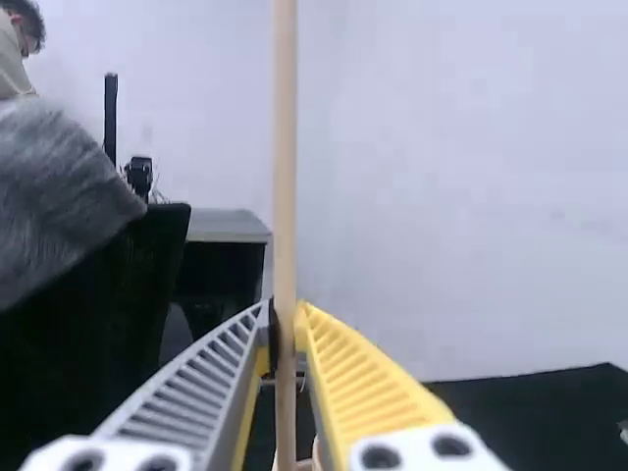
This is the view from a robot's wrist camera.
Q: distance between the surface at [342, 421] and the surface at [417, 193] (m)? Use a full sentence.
The surface at [342, 421] and the surface at [417, 193] are 1.086 m apart.
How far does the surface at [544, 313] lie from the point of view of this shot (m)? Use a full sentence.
Looking through the camera, the surface at [544, 313] is about 0.810 m away.
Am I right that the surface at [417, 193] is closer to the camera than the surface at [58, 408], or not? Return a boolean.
false
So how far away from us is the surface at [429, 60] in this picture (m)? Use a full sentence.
The surface at [429, 60] appears at a camera distance of 1.090 m.
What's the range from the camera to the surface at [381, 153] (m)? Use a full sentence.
The distance from the camera to the surface at [381, 153] is 1.274 m.
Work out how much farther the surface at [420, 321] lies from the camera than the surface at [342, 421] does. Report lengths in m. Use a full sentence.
The extra depth of the surface at [420, 321] over the surface at [342, 421] is 1.037 m.
